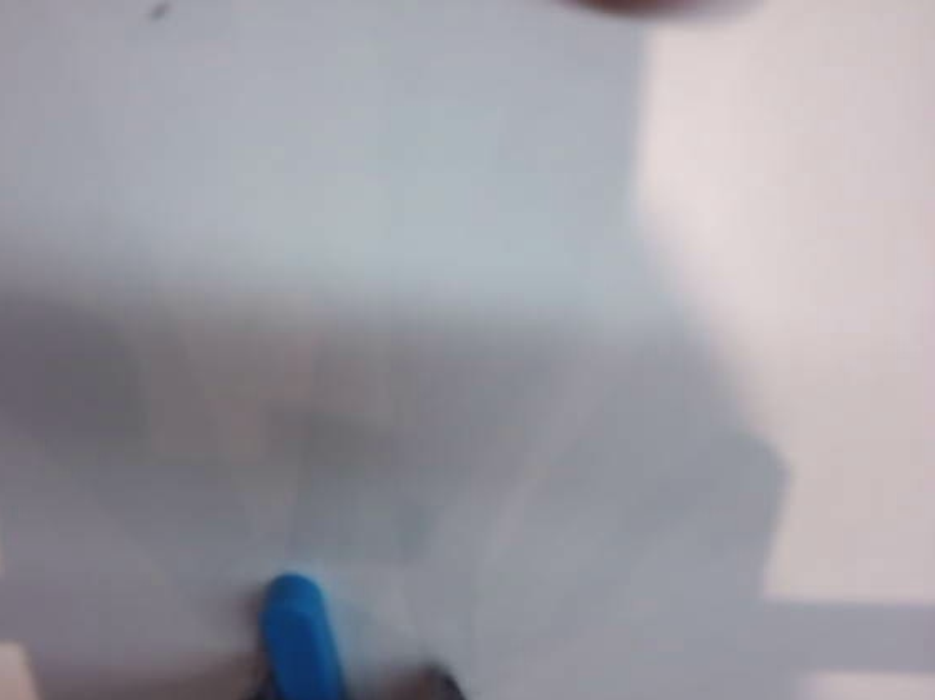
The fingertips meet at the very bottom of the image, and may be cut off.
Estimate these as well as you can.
What's the spacing between the jaw tips and the blue bar located at (305,674)?
=> 0.9 centimetres
